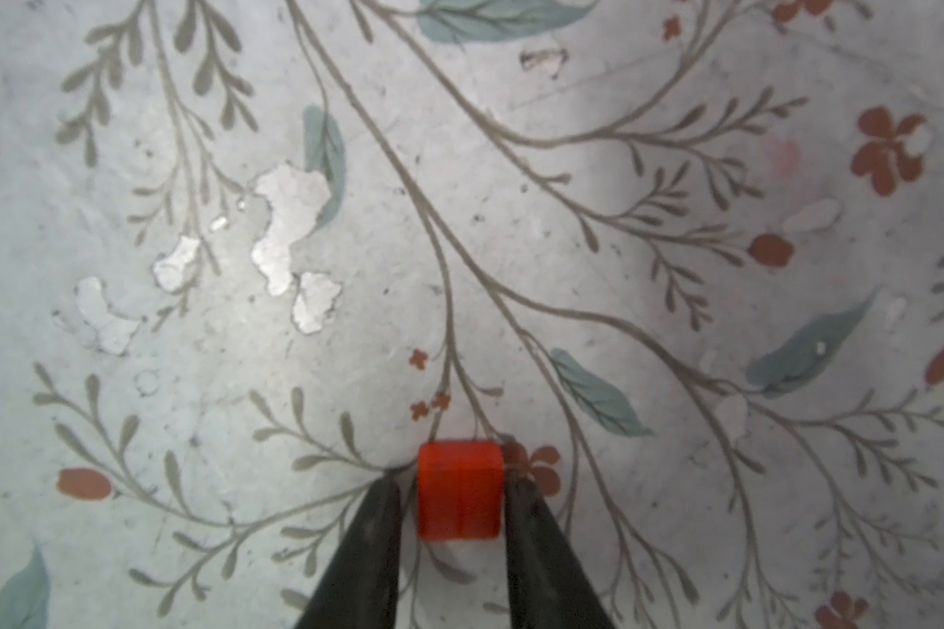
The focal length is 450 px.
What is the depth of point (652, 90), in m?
0.086
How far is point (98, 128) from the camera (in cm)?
8.1
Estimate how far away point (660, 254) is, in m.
0.092
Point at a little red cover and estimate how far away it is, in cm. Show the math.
Location: (458, 503)
Opposite edges: (417, 492), (504, 490)
Span in the image = √((504 − 417)² + (492 − 490)²) = 87 px
True span ≈ 1.8 cm
Distance from the camera = focal length × true span ÷ span in the image = 450 × 1.8 ÷ 87 = 9.3 cm
